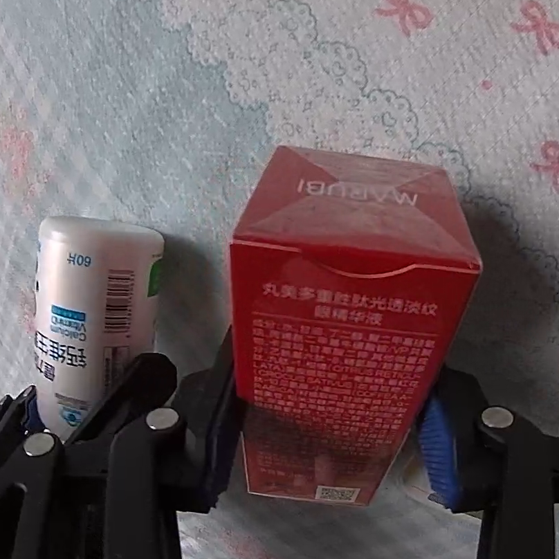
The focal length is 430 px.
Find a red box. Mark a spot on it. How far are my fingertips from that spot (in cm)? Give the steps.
Where the fingertips would meet: pixel (329, 348), depth: about 12.9 cm
Red box: pixel (357, 265), depth: about 6.9 cm
Ahead = object depth - fingertip depth = 6.9 - 12.9 = -6.0 cm
Right of the fingertips: about 0.4 cm
Down from the fingertips: about -3.1 cm
Straight-line distance = sqrt(ahead^2 + right^2 + down^2) = sqrt((-6.0)^2 + 0.4^2 + (-3.1)^2) = 6.8 cm
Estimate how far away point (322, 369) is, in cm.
8.1
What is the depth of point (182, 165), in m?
0.146
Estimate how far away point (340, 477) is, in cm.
10.5
